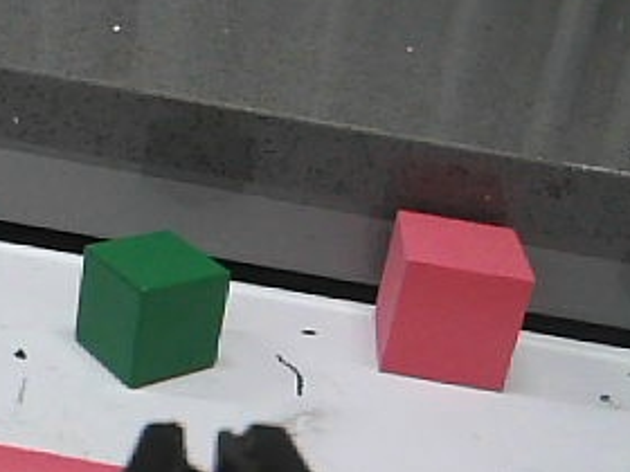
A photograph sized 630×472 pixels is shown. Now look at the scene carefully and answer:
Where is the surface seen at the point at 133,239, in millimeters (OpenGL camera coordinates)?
(-82, -1, -493)

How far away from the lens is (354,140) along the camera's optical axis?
21.94 inches

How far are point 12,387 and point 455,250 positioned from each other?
0.698 ft

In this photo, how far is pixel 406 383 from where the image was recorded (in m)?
0.522

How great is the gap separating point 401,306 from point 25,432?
7.16 inches

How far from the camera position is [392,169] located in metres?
0.564

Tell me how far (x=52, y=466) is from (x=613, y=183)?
347 millimetres

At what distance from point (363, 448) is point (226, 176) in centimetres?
17.1

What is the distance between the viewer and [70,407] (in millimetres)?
448

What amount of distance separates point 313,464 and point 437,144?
18.8 centimetres

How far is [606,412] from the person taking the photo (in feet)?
1.747

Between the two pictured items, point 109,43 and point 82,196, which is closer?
point 82,196

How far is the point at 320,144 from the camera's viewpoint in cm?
55.9

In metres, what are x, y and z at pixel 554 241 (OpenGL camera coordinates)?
(0.122, -0.003, -0.578)

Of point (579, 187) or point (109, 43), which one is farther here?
point (109, 43)

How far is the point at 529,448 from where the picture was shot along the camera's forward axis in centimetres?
49.0

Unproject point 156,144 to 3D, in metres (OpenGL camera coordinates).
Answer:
(-0.081, 0.047, -0.561)

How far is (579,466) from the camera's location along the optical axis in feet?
1.588

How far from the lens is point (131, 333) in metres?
0.461

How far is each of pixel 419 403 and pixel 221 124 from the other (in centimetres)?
17.0
